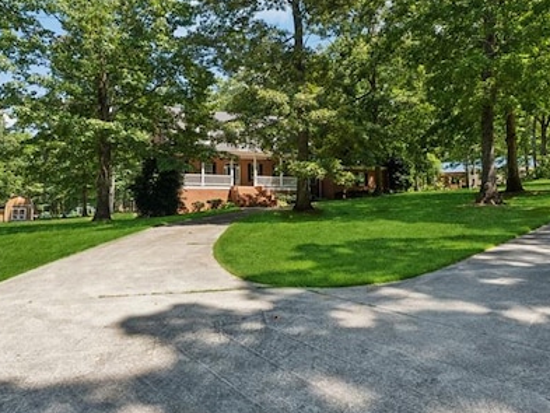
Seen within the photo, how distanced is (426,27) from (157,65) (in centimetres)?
1059

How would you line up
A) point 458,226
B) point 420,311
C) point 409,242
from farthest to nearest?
point 458,226 → point 409,242 → point 420,311

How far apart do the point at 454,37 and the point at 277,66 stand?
5660 millimetres

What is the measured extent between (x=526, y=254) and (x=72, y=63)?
53.6ft

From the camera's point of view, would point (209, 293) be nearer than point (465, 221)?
Yes

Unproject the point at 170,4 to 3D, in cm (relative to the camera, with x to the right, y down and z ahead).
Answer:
(-445, -851, 1700)

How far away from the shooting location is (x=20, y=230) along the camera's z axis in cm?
1620

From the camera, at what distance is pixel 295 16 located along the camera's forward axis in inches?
557

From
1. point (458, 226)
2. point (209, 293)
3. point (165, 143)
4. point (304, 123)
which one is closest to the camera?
point (209, 293)

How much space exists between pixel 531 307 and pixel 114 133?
1509 cm

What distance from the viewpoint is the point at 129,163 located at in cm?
2110

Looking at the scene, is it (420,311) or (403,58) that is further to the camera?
(403,58)

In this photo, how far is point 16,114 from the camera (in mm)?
15159

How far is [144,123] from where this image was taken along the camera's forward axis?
1753 centimetres

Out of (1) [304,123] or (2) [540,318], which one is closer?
(2) [540,318]

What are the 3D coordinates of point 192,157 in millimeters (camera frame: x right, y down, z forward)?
(-3773, -2239, 18757)

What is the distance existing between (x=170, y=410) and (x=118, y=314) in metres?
2.36

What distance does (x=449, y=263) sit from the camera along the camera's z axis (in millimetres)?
6829

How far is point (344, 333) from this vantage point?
4012 millimetres

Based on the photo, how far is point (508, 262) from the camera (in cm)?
676

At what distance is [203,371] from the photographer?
3.33 metres

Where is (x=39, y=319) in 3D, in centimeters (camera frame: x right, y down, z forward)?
(-272, 130, 477)

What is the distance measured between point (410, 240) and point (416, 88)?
14.2 metres
